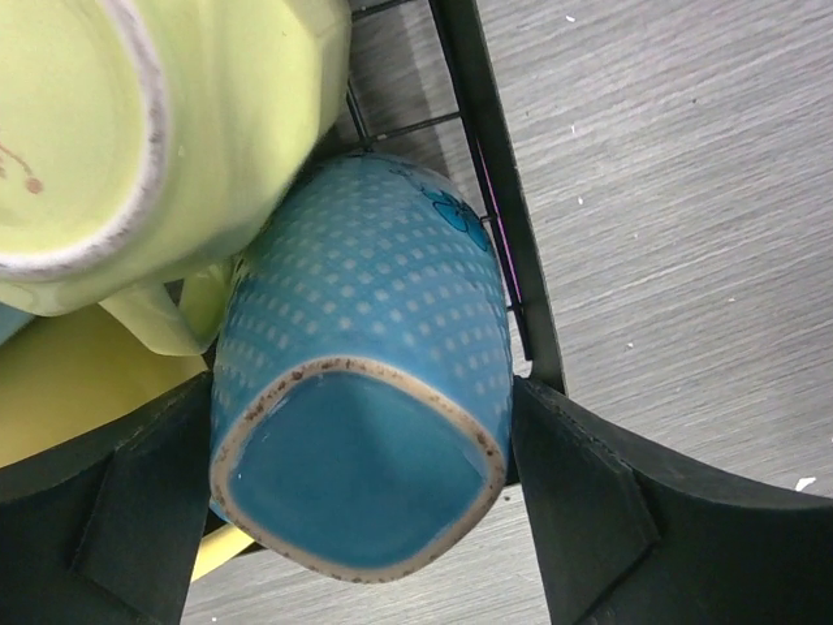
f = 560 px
1. For an observer way out past the light blue cup at 362,397 and the yellow cup at 70,139, facing the camera, which would be the foreground object, the yellow cup at 70,139 or the light blue cup at 362,397?
the light blue cup
2. In a depth map where nearer surfaces are rendered brighter, which of the yellow cup at 70,139 or the light blue cup at 362,397 would appear brighter?
the yellow cup
3. Which direction, left or right from the camera's perspective, does the yellow cup at 70,139 travel if someone pushes it directly toward the light blue cup at 362,397?
right
4. In image coordinates where x increases rightward, what sign, negative or positive, does the horizontal displacement from the light blue cup at 362,397 to the yellow cup at 70,139 have?
negative
5. Cropping slivers off the image's upper edge, which object is lost sooner, the light blue cup at 362,397 or the yellow cup at 70,139?
the yellow cup
